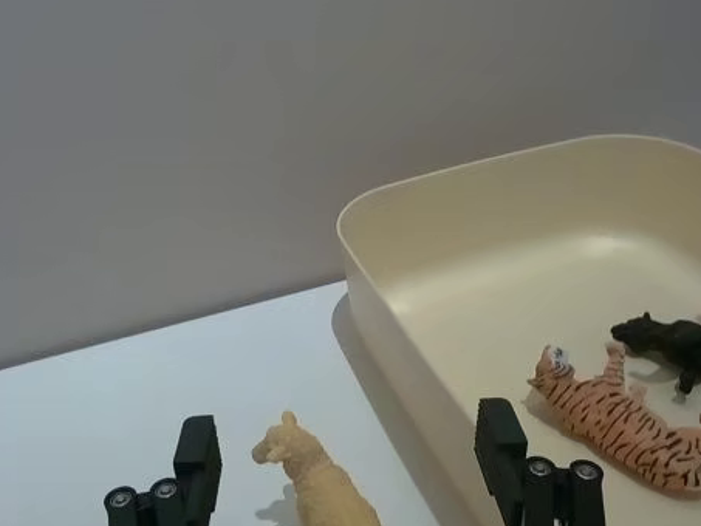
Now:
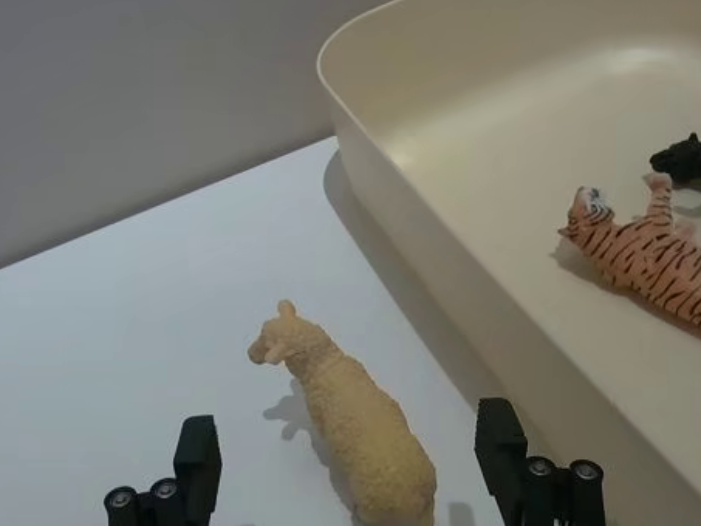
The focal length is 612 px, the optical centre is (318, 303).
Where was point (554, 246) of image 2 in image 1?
[525, 395]
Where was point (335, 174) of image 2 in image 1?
[342, 315]
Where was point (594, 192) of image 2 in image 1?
[559, 351]
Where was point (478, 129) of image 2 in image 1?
[468, 289]
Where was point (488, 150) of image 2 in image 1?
[475, 308]
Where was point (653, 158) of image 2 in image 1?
[613, 329]
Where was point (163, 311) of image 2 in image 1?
[176, 415]
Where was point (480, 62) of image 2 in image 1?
[473, 235]
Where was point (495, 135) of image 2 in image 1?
[483, 296]
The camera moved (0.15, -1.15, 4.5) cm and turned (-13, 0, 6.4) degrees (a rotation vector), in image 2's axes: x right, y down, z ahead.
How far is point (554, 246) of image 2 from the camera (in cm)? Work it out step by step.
In image 1: (525, 395)
Lens distortion: small
With the camera's turn undone = (525, 395) rotated by (13, 0, -6.4) degrees = (525, 232)
Disparity in x = 525 − 554 = -29 px
Pixels from centre = 525 − 318 = 207 px
Depth = (focal length × move right − pixels from centre × move ahead) / disparity = (612 × 0.15 − 207 × 4.5) / (-29) = (91.8 − 931.5) / (-29) = -839.7 / (-29) = 29.0 cm
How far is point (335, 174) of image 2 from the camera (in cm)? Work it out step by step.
In image 1: (342, 315)
Lens distortion: small
With the camera's turn undone = (342, 315) rotated by (13, 0, -6.4) degrees = (336, 172)
Disparity in y = 172 − 174 = -2 px, too small to triangulate
Depth by eye ≈ 36.4 cm
